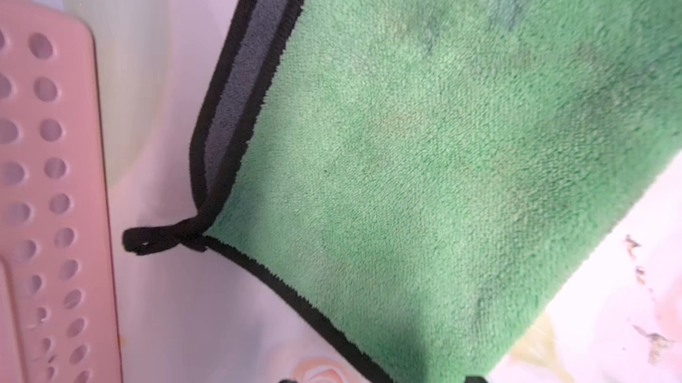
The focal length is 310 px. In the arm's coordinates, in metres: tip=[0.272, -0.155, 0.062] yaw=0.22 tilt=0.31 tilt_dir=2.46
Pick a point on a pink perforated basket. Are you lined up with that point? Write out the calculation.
Pink perforated basket: at (30, 347)
Spot straight below the gripper: (399, 313)
Offset right in the image ≈ -0.156 m
Offset up in the image ≈ -0.018 m
Image right, in the arm's axes = (cos(yaw), sin(yaw)) = (cos(0.22), sin(0.22)) = (0.976, 0.218)
Image up, in the arm's axes = (-sin(yaw), cos(yaw)) = (-0.218, 0.976)
Move = offset right · image right + offset up · image up = -0.156 · (0.976, 0.218) + (-0.018) · (-0.218, 0.976) = (-0.148, -0.052) m
New position = tip + move = (0.272, -0.155) + (-0.148, -0.052) = (0.124, -0.207) m
Length of the move = √((-0.148)² + (-0.052)²) = 0.157 m
Lined up (within 0.02 m)? 0.157 ≥ 0.02, so no
